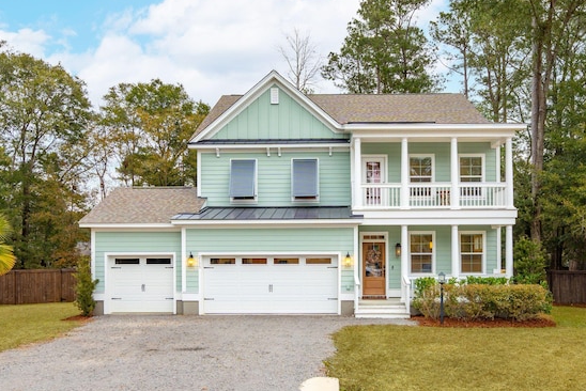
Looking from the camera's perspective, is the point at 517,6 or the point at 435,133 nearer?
the point at 435,133

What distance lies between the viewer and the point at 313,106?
15709 mm

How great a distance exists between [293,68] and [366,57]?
4.70m

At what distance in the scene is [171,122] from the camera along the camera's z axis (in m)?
25.9

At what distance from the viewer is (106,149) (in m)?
25.5

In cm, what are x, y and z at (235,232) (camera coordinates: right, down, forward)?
(-181, 117, 1416)

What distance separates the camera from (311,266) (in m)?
14.1

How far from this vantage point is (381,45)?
27231 mm

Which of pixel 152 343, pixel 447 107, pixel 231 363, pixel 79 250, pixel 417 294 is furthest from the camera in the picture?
pixel 79 250

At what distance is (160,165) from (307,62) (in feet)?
34.5

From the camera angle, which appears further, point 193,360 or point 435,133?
point 435,133

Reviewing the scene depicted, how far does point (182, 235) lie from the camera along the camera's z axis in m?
14.2

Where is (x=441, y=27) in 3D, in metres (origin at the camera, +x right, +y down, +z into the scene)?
(8.91, -10.13, 26.52)

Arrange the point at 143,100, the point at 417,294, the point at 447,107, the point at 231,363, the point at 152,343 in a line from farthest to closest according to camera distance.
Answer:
the point at 143,100
the point at 447,107
the point at 417,294
the point at 152,343
the point at 231,363

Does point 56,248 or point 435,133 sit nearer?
point 435,133

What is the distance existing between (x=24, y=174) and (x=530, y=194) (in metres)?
25.8

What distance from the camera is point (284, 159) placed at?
52.2 feet

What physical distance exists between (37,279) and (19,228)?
5.27 metres

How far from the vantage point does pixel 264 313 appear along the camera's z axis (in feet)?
46.1

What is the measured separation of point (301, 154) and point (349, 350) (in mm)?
8141

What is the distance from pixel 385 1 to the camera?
26.9m

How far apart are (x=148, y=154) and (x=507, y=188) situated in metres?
19.4

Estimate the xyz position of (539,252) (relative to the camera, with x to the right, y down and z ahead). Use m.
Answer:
(8.16, 1.89, 14.51)
